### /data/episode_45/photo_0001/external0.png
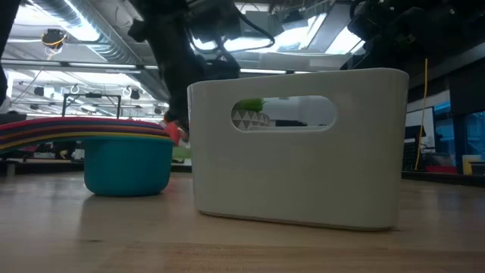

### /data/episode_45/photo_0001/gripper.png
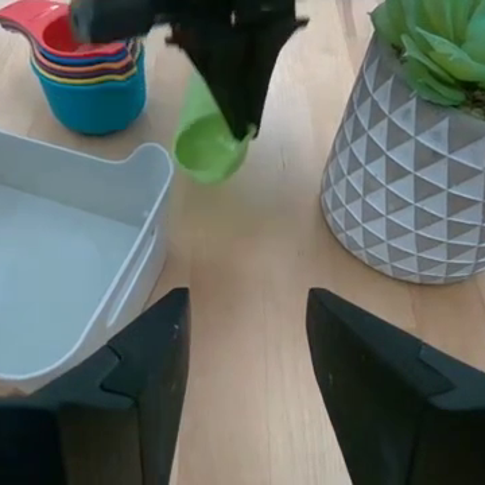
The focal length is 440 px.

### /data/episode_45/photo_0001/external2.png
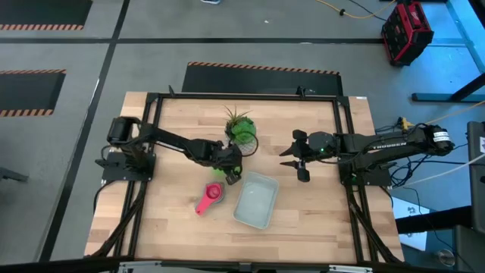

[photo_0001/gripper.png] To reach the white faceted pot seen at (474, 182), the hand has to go right.
